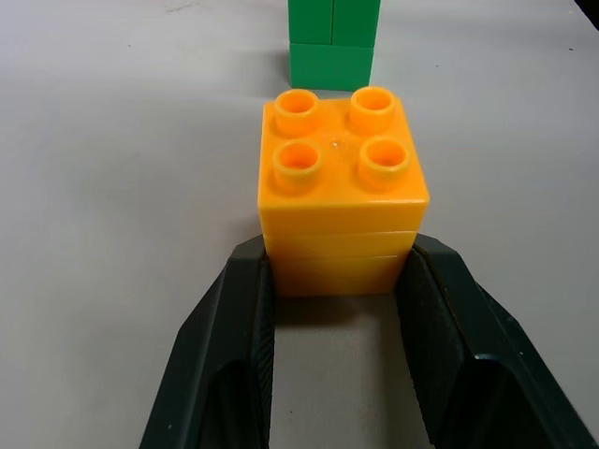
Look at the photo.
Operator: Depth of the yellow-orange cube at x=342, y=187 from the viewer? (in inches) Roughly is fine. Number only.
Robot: 3
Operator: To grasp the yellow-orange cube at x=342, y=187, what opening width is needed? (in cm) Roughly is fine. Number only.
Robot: 3
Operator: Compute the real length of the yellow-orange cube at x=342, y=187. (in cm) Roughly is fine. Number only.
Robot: 5
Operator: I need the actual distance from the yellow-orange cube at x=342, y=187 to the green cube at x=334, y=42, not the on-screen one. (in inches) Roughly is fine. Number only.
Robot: 4
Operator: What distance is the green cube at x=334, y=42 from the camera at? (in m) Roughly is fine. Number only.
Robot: 0.14
